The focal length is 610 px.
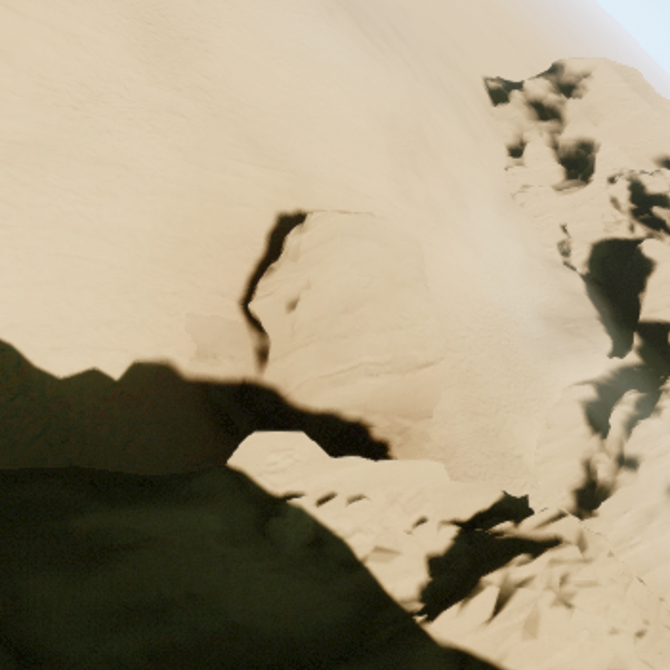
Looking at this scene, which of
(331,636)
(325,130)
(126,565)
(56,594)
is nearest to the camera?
(56,594)

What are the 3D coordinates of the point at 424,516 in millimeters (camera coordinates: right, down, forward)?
(2312, 4264, 15558)

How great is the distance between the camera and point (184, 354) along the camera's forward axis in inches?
937

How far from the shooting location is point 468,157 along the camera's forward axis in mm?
51346

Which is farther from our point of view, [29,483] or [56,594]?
[29,483]

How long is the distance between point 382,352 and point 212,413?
6.66 m

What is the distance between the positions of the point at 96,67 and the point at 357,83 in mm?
18449

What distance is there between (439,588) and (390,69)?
4091 cm

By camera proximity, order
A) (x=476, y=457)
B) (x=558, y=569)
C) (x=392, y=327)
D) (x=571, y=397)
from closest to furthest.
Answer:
1. (x=558, y=569)
2. (x=392, y=327)
3. (x=476, y=457)
4. (x=571, y=397)

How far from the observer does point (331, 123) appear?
113ft

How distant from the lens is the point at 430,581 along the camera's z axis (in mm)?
14008

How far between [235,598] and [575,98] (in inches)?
2902

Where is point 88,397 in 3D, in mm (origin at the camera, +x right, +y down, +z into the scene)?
(-7430, 1698, 21396)

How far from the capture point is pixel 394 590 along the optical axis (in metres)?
13.6

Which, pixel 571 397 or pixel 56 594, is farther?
pixel 571 397

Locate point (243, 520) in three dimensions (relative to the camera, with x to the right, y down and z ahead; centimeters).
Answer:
(-164, 350, 1334)

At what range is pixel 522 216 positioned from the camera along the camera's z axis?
5377 cm

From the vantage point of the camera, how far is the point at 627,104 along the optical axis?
218ft

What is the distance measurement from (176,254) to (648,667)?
19965 millimetres

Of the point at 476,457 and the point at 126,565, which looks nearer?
the point at 126,565

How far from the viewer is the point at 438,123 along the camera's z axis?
1903 inches

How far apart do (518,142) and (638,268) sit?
28.6 metres

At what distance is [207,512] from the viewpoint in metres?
12.9
